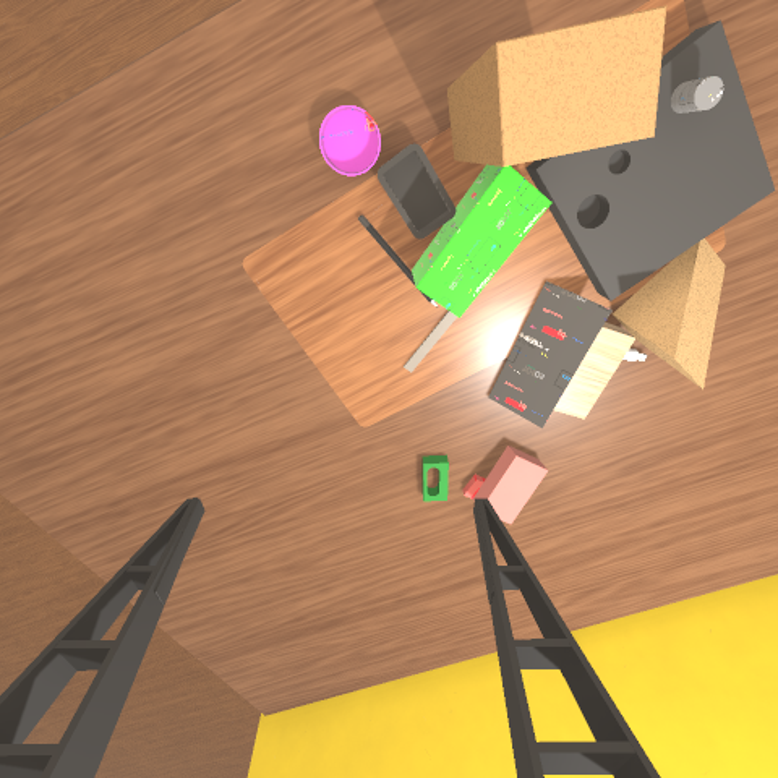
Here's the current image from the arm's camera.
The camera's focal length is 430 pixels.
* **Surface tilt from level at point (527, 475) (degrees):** 10
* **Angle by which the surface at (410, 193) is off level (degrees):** 0
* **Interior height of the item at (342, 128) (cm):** 1.6
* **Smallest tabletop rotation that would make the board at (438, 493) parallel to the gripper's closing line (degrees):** 88
